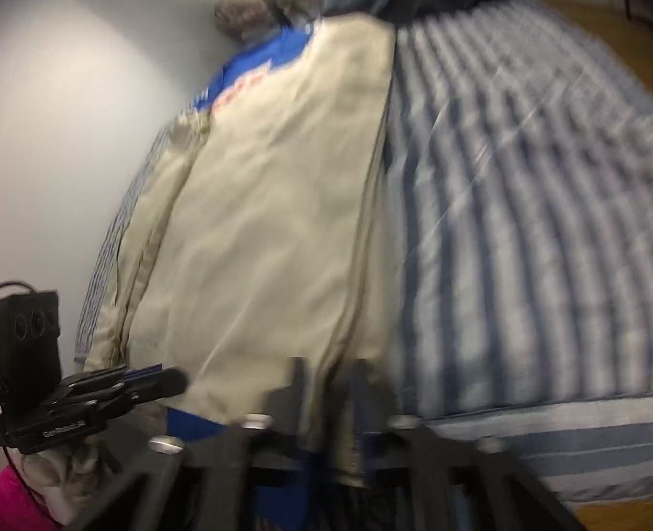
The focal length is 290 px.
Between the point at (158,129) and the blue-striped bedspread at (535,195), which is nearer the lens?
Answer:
The blue-striped bedspread at (535,195)
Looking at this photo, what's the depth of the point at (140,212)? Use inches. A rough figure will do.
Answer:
16 inches
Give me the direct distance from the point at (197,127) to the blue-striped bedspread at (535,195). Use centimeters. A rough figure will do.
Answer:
50 centimeters
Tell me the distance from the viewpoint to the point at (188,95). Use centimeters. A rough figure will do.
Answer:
86 centimeters
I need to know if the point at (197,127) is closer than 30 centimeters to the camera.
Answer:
No
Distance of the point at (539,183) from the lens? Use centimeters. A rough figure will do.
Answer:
12 centimeters
